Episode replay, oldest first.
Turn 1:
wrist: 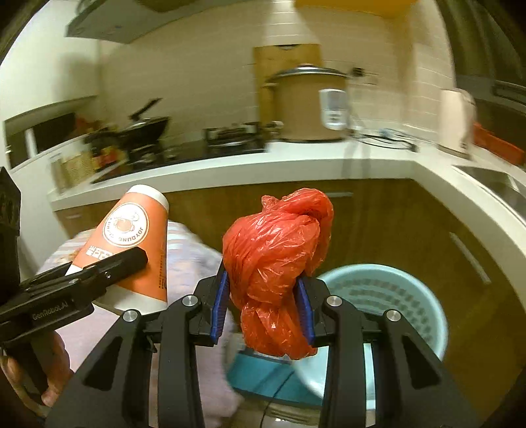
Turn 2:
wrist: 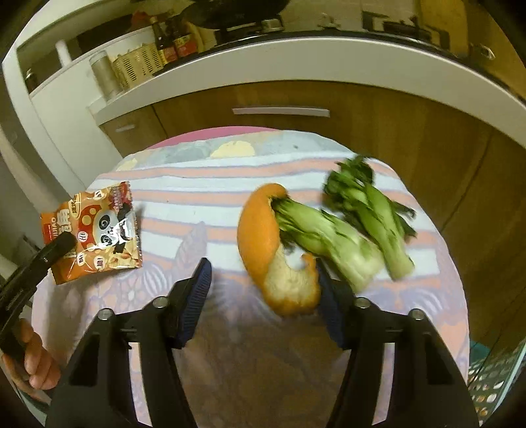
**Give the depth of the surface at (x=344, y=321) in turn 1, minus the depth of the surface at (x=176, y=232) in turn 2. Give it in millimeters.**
-105 mm

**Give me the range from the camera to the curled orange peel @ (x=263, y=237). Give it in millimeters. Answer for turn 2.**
100 mm

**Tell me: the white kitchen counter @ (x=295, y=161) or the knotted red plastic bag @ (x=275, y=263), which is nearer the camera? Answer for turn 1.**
the knotted red plastic bag

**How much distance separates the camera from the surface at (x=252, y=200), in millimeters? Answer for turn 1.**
505 mm

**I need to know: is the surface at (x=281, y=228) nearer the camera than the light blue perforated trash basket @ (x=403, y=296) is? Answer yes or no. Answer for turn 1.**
yes

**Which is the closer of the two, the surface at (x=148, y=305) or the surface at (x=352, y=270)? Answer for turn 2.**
the surface at (x=148, y=305)

